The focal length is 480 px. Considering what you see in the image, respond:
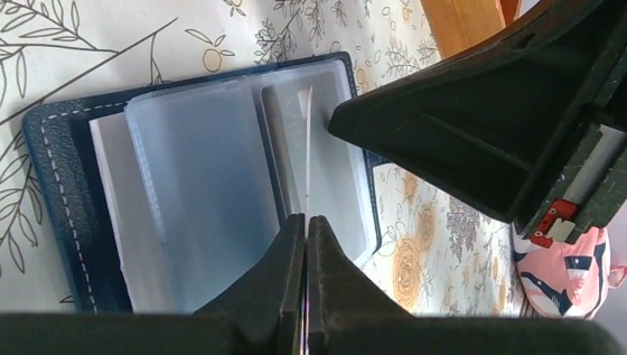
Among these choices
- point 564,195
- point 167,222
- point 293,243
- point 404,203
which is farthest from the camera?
point 404,203

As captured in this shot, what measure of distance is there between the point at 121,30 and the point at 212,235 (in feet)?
0.22

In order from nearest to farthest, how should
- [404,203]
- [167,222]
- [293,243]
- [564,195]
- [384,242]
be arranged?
1. [293,243]
2. [167,222]
3. [564,195]
4. [384,242]
5. [404,203]

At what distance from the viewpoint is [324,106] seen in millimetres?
206

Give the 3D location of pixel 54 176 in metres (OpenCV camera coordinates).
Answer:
(-0.063, 0.000, 0.116)

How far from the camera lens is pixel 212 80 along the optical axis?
161 mm

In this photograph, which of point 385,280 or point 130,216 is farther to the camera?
point 385,280

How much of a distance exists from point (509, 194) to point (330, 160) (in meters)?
0.07

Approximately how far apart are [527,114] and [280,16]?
104 millimetres

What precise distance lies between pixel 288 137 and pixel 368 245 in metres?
0.08

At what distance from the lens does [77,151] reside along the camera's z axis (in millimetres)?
120

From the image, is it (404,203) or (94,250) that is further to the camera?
(404,203)

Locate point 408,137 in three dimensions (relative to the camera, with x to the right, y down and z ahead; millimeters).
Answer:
(38, -16, 192)

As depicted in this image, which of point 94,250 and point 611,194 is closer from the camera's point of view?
point 94,250

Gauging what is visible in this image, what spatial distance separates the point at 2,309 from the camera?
11.0 centimetres

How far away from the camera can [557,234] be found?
0.17m

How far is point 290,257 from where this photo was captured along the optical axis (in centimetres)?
10.5

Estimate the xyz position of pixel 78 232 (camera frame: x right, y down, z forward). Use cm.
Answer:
(-5.8, 1.4, 12.0)

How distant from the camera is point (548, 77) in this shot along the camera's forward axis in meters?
0.16

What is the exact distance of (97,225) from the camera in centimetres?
12.3

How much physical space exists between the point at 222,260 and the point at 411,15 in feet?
0.73

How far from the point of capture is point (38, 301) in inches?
4.59

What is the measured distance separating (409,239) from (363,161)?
87 millimetres
